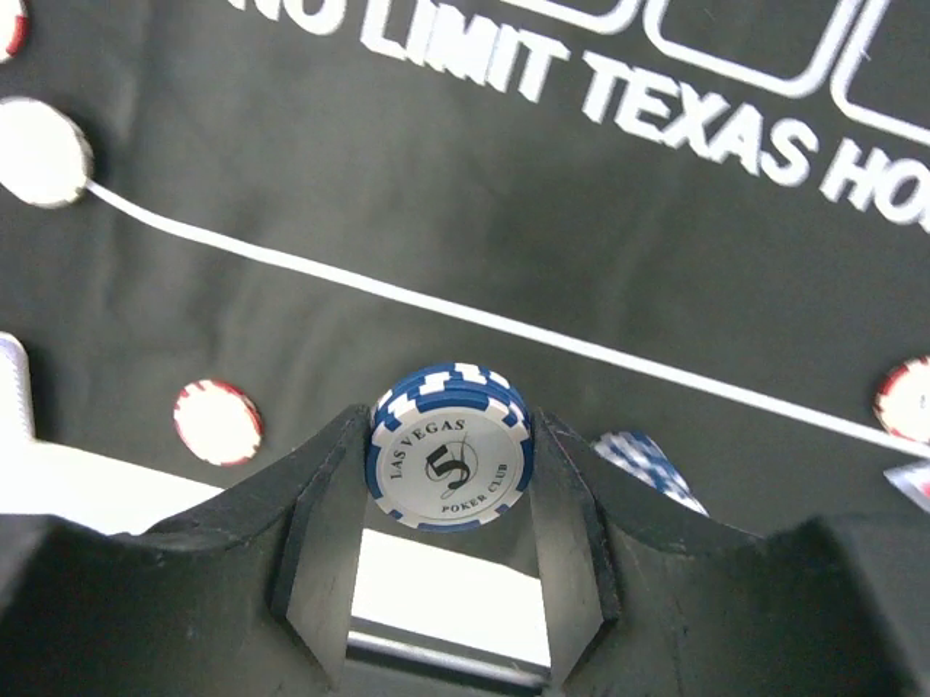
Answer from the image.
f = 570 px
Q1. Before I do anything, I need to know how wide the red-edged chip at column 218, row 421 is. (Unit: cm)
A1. 4.2 cm

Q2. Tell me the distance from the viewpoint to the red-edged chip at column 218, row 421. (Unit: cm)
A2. 27.6 cm

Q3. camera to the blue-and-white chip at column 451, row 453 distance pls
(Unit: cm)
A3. 13.3 cm

